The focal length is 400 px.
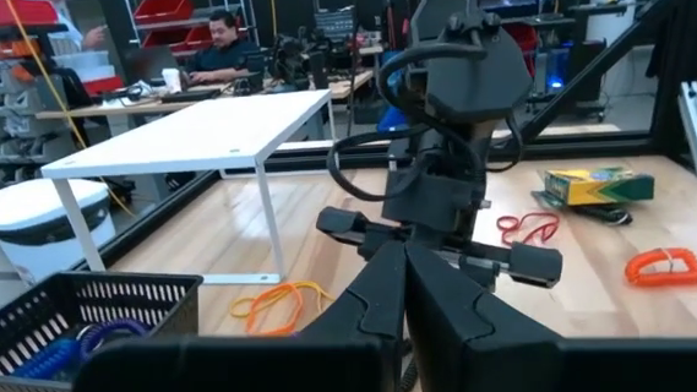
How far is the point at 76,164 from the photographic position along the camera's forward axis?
1.274ft

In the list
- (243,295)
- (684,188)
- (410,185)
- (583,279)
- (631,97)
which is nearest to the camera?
(410,185)

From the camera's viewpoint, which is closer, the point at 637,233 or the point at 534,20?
the point at 637,233

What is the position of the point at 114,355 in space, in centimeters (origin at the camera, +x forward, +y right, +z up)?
(3.6, -2.1, -1.4)

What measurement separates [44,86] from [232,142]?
245.0 cm

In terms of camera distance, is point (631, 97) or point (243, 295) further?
point (631, 97)

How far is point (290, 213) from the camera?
551mm

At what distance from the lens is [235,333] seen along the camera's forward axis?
1.134ft

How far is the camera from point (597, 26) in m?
3.19

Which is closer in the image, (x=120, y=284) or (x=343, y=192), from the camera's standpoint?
(x=120, y=284)

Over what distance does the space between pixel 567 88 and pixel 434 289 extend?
0.62 metres

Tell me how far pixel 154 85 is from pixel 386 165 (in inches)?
91.76

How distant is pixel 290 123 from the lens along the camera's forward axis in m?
0.44

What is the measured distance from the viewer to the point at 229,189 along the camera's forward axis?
67.1 cm

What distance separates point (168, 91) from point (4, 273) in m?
1.21

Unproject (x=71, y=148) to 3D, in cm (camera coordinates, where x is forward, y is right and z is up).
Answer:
(242.9, -164.8, 28.1)

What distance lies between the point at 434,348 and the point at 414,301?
0.048ft

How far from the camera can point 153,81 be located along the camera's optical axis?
98.93 inches

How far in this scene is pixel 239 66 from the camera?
8.242ft

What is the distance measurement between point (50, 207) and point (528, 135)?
1.44 meters

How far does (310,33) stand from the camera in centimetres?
218.2

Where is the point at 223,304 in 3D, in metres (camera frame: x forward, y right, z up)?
(0.385, -0.119, -0.103)

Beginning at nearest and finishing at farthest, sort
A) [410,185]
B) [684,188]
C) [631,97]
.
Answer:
[410,185] < [684,188] < [631,97]
